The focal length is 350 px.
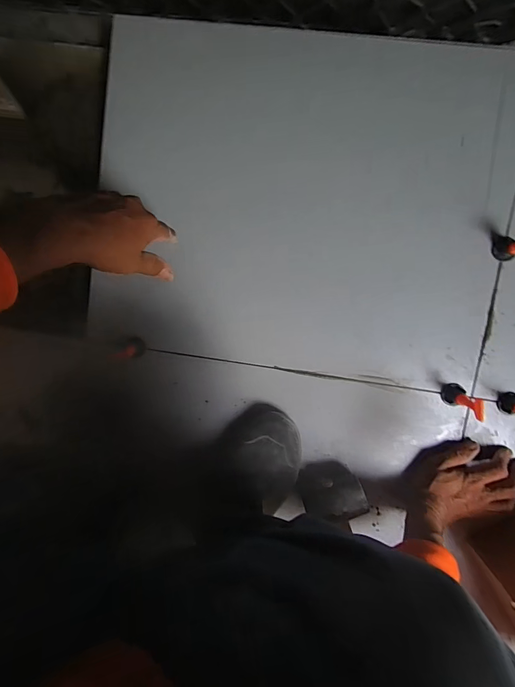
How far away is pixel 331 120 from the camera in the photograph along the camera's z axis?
491 mm

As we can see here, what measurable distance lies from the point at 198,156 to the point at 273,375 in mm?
354

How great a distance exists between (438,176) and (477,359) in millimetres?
268

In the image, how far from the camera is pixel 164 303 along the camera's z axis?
55.2cm

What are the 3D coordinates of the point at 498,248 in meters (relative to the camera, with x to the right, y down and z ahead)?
(0.339, -0.137, 0.519)

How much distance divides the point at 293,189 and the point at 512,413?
455 mm

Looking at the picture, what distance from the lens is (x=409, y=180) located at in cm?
49.6

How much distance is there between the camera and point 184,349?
22.18 inches

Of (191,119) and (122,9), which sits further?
(122,9)

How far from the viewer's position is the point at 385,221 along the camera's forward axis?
50.7cm

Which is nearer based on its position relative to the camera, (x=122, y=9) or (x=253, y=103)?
(x=253, y=103)

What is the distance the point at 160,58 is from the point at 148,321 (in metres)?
0.377

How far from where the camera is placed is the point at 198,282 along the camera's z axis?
0.557m

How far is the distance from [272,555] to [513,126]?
0.613 metres

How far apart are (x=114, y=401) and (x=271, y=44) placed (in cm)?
55.7

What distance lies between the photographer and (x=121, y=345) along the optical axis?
53.3 centimetres

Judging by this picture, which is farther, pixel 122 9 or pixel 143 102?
pixel 122 9

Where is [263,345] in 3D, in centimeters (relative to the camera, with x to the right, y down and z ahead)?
(0.7, 0.2, 55.9)

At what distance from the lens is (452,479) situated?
53.5 cm

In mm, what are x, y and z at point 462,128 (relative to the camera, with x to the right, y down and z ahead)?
(282, -298, 494)

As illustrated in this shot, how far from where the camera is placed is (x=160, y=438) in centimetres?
54.6
